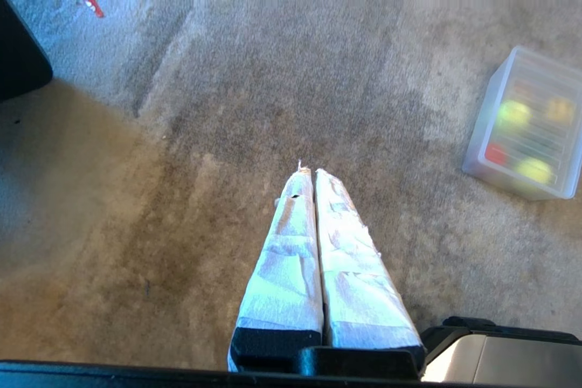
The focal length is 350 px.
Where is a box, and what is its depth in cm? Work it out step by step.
Position in the image: (478, 139)
Edge pixels: (514, 191), (557, 61)
Apparent size = sqrt((557 - 514)^2 + (191 - 61)^2) = 137 px
Real size ≈ 27.5 cm
Depth = focal length * real size / apparent size = 350 * 27.5 / 137 = 70.3 cm
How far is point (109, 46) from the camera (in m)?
0.724
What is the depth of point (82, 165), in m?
0.664
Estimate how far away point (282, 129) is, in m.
0.697
